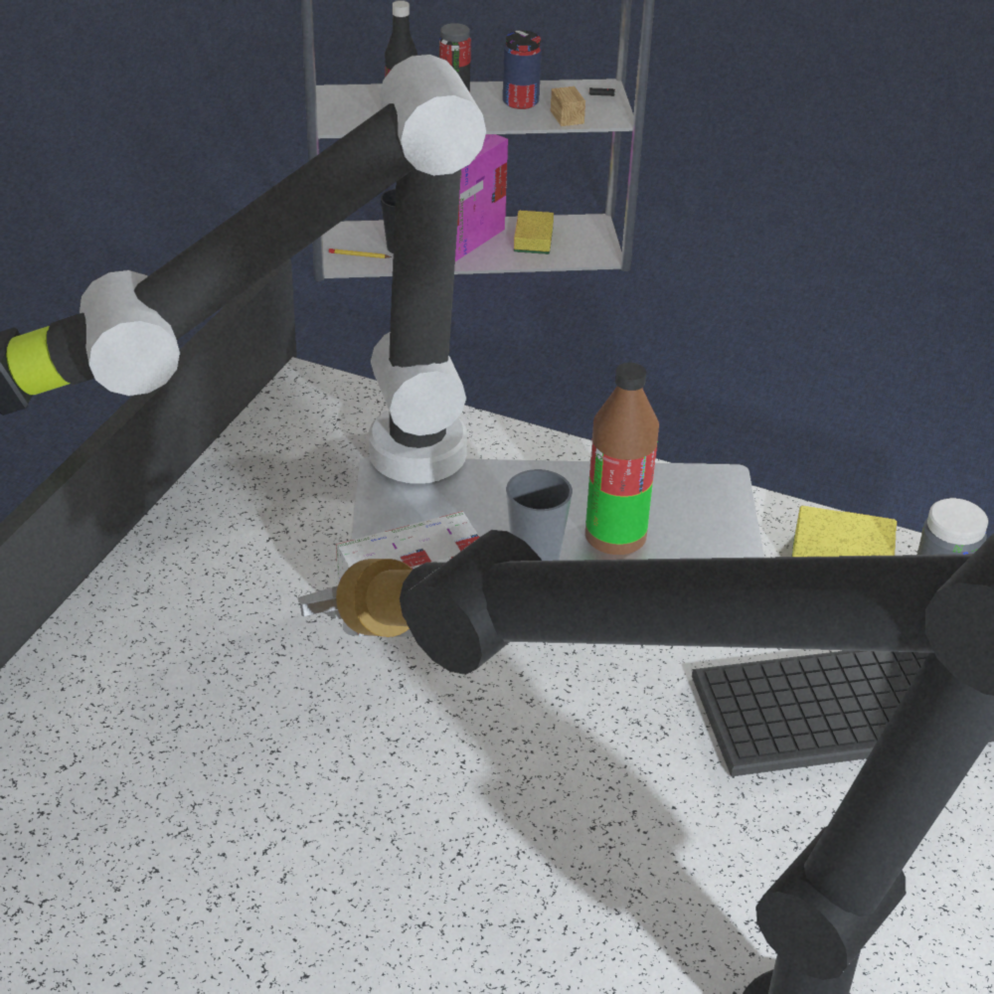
<question>What's the length of the vector from the bottle at 622,466 to the keyboard at 803,707? Tell me briefly.</question>
<answer>My estimate is 0.30 meters.</answer>
<question>In this image, is the cup at 539,510 over 3 meters away from the camera? True or false?</question>
<answer>false</answer>
<question>how much further back is point 813,739 compared to point 590,622
Tell me briefly.</question>
<answer>Around 0.42 meters, I think.</answer>
<question>Give me the depth of the bottle at 622,466. Tell me briefly.</question>
<answer>The bottle at 622,466 sits about 1.72 meters away.</answer>
<question>does the keyboard at 803,707 sit closer to the lens than point 201,41 does
True or false?</question>
<answer>true</answer>
